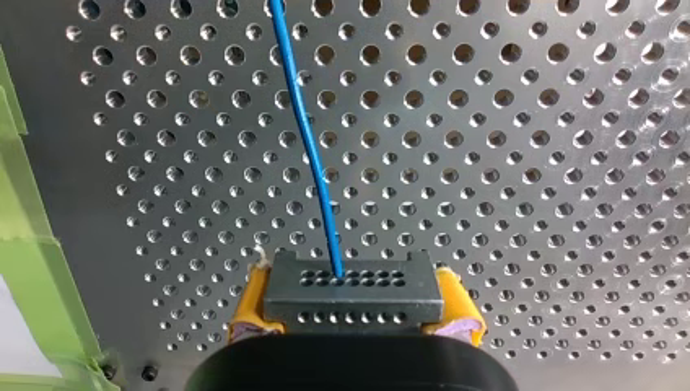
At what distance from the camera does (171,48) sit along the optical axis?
217 mm

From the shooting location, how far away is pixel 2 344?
0.34 metres

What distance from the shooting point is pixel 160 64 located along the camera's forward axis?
22.1 centimetres

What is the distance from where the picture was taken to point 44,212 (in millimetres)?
270

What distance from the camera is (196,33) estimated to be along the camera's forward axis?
213 mm

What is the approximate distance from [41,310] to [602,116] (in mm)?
341

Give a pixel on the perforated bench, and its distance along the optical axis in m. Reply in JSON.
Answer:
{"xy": [528, 147], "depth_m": 0.235}

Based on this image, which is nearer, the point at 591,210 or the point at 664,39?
the point at 664,39

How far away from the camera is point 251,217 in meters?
0.27

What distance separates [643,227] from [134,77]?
0.27m

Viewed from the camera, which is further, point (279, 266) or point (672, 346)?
point (672, 346)

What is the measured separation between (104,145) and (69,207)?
0.05m

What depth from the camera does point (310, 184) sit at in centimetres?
25.3

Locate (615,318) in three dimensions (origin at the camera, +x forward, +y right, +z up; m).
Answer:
(0.293, 0.160, -0.065)

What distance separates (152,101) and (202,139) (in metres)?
0.03

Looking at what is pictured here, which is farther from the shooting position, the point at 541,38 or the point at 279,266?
the point at 541,38

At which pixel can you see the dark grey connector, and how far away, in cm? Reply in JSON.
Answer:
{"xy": [353, 285], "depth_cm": 11.6}

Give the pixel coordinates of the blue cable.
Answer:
[314, 153]

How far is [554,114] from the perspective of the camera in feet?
0.74

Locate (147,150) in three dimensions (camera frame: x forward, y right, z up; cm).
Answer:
(24.6, -10.0, 2.9)
